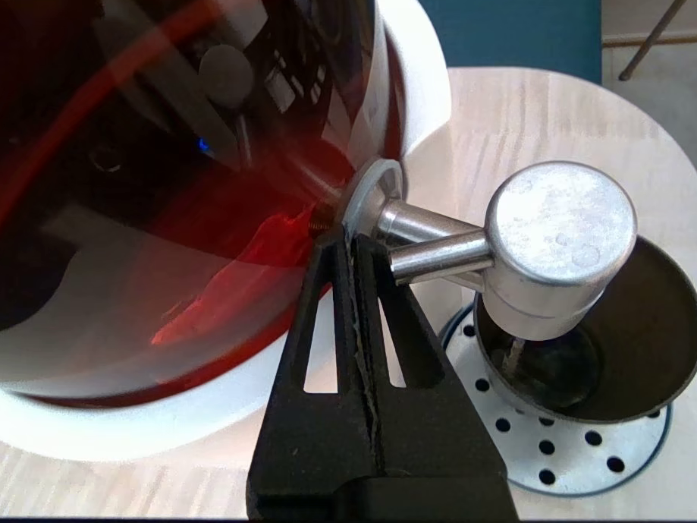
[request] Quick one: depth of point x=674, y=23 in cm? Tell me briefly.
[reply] 125.1 centimetres or so.
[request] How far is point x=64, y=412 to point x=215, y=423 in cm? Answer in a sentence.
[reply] I get 4.6 centimetres.
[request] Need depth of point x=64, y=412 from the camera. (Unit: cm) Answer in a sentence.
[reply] It's about 13.1 centimetres away.
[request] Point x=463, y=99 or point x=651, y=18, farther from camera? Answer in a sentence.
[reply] I'd go with point x=651, y=18.
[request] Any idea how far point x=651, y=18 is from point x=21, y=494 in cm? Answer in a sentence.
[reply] The distance is about 147.5 centimetres.
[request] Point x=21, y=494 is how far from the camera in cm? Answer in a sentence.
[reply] It's about 37.9 centimetres away.
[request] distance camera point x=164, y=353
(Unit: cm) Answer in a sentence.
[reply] The depth is 11.5 centimetres.
